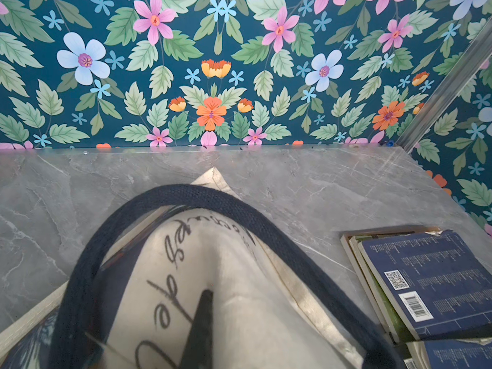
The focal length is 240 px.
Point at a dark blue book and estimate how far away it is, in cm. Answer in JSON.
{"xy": [446, 296], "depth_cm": 35.0}
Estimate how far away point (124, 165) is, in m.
0.527
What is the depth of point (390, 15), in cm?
48.0
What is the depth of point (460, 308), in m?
0.340
